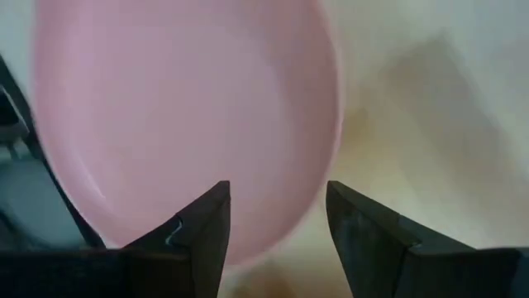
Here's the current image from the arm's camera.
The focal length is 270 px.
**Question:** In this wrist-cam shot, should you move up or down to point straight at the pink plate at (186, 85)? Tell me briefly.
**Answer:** Up, in the camera frame.

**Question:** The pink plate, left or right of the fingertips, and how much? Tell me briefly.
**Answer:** Maybe 5.7 cm left.

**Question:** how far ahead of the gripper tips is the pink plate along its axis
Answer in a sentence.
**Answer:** It's 6.7 cm.

